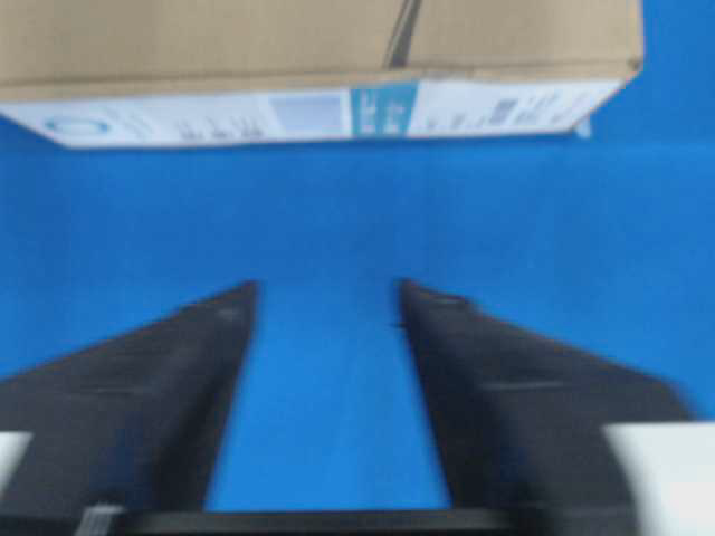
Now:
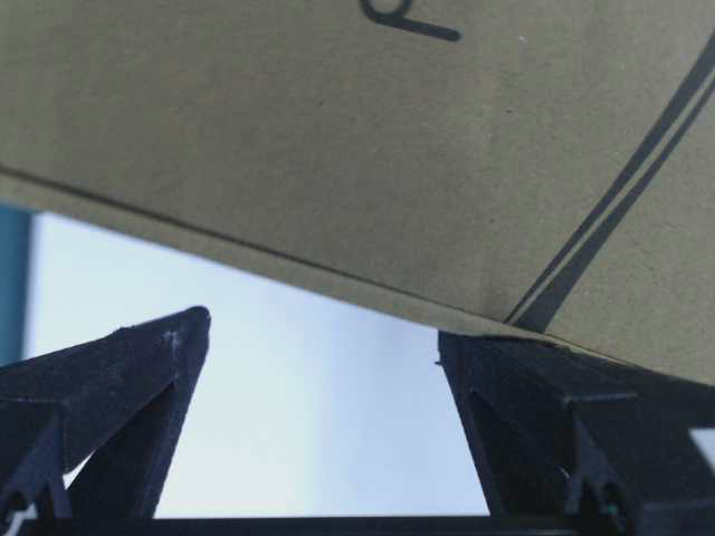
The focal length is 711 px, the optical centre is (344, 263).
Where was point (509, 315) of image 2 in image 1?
moved
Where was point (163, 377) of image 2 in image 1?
on the gripper
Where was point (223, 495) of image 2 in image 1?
out of view
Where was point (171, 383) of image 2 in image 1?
on the gripper
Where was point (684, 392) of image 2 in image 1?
on the gripper
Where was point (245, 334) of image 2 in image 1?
out of view
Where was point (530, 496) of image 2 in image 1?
on the gripper
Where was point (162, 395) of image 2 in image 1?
on the gripper
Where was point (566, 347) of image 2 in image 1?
on the gripper
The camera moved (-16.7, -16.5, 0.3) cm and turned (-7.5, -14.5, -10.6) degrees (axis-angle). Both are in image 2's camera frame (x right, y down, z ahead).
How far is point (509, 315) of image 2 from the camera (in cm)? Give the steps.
Match in image 1: it moved, so can't triangulate
Estimated depth: about 12.5 cm
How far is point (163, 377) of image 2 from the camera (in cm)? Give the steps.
Match in image 1: it moves with the camera, so can't triangulate
Estimated depth: about 13.2 cm
